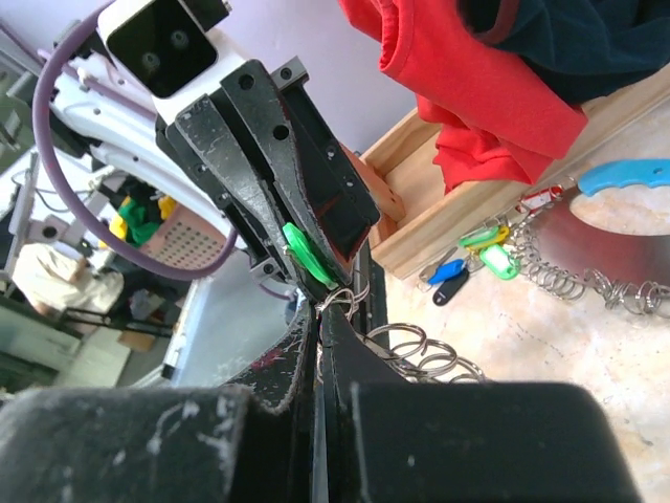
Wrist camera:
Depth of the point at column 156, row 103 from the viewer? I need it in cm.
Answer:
about 21.6 centimetres
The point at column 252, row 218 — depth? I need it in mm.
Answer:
about 211 millimetres
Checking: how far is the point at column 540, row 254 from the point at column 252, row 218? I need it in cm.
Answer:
about 27.5 centimetres
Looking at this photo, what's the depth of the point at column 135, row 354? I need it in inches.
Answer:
about 158.5 inches
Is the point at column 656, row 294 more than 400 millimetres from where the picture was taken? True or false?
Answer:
false
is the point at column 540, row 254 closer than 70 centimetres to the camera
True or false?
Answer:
true
